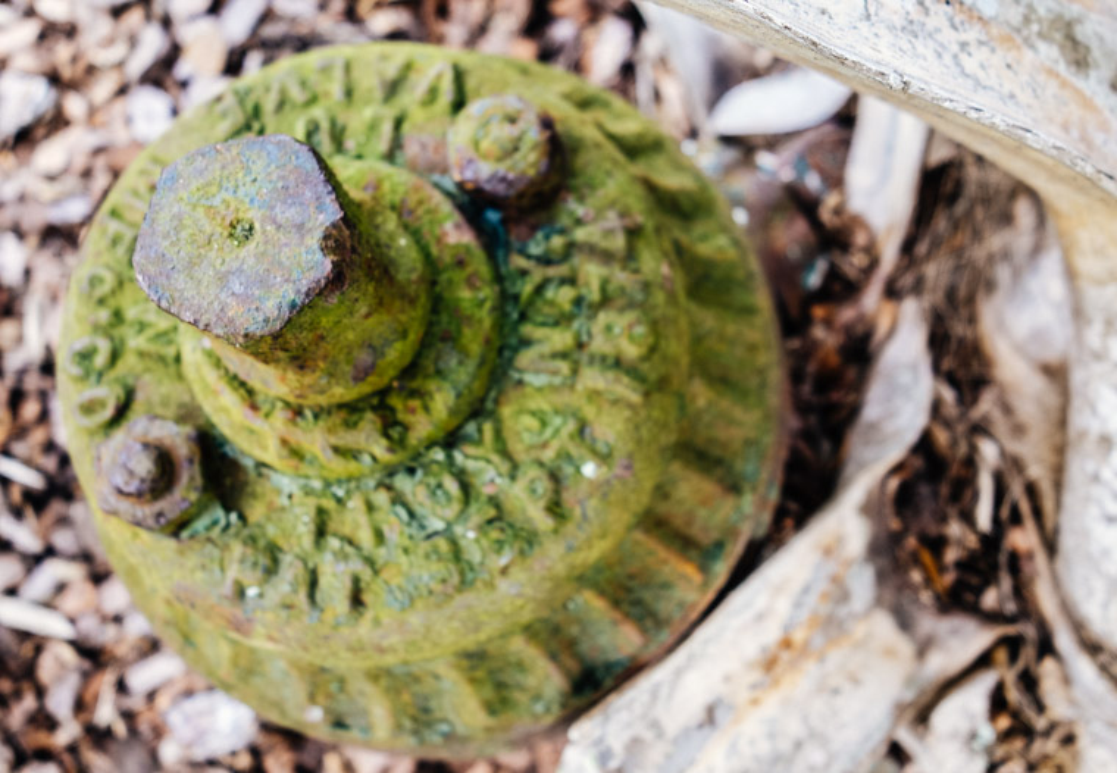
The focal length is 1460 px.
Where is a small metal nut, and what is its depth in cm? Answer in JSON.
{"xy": [150, 472], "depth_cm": 34.4}
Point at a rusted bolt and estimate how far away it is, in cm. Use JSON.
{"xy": [279, 271], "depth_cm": 29.5}
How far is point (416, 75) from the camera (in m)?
0.39
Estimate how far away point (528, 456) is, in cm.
36.1
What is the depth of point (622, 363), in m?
0.36
